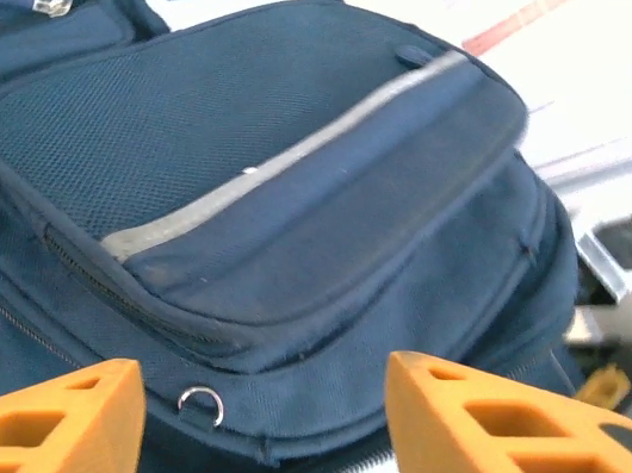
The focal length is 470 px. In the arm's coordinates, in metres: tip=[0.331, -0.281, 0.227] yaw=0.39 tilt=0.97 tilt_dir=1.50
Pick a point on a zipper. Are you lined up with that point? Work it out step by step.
Zipper: pixel (48, 6)
Where the gripper would land, going straight down: (164, 378)
Gap right in the image: about -0.046 m
Gap up in the image: about 0.177 m
Image right, in the arm's axes = (cos(yaw), sin(yaw)) = (cos(0.39), sin(0.39)) = (0.925, 0.380)
Image up, in the arm's axes = (-sin(yaw), cos(yaw)) = (-0.380, 0.925)
Move = gap right * image right + gap up * image up = -0.046 * (0.925, 0.380) + 0.177 * (-0.380, 0.925) = (-0.110, 0.146) m
Target = tip + move = (0.331, -0.281) + (-0.110, 0.146) = (0.221, -0.135) m
Length of the move = sqrt((-0.110)^2 + 0.146^2) = 0.183 m
Lined up (within 0.02 m)? 0.183 >= 0.02, so no
